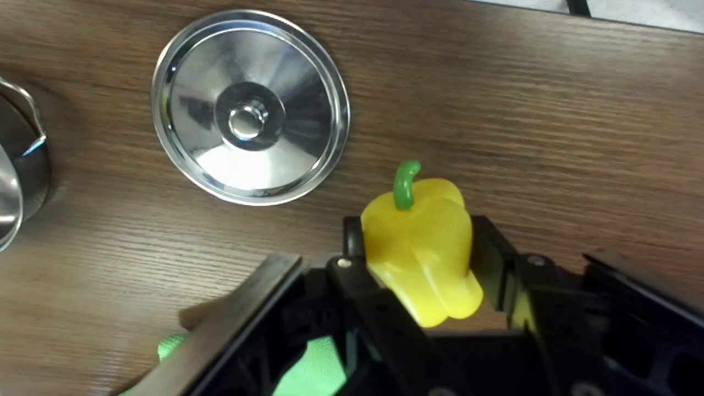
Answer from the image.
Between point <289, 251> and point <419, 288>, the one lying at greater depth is point <289, 251>.
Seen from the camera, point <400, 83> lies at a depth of 19.6 cm.
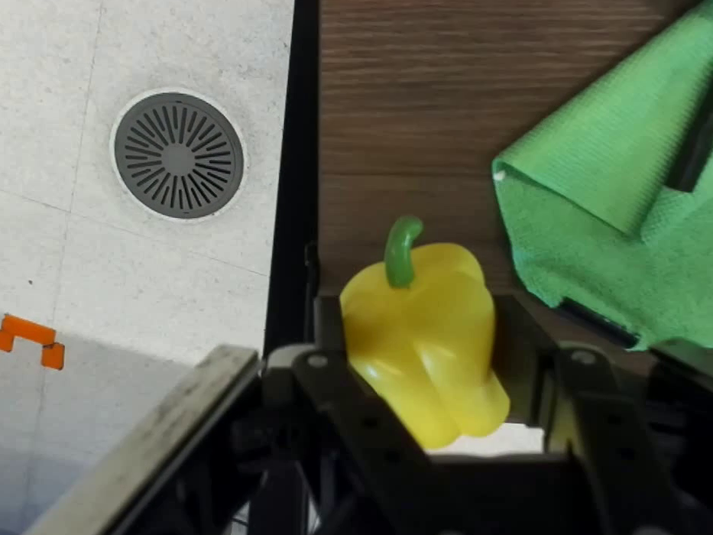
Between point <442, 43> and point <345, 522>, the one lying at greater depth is point <442, 43>.
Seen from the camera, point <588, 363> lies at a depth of 12.3 cm.
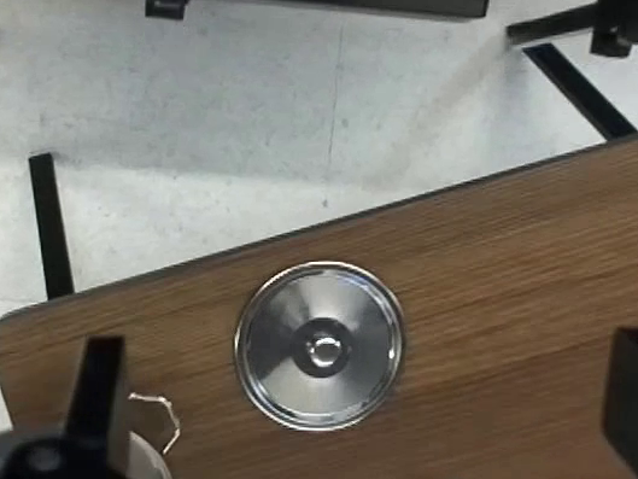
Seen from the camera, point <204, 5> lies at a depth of 115.2 cm.
